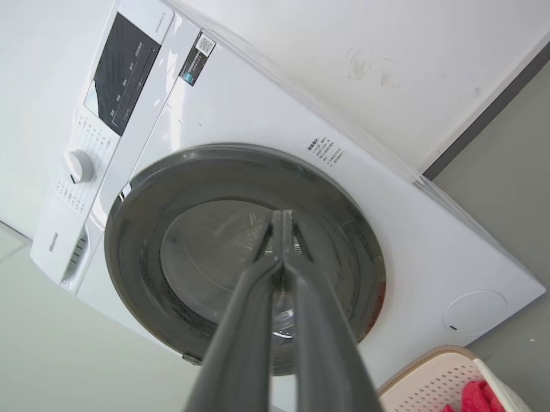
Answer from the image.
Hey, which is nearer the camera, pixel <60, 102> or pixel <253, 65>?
pixel <253, 65>

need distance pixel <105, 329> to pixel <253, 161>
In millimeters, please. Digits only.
1094

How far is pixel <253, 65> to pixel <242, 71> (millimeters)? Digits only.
17

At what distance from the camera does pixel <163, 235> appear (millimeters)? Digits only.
515

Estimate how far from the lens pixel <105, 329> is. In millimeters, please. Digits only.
1094

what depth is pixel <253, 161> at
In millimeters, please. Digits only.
381

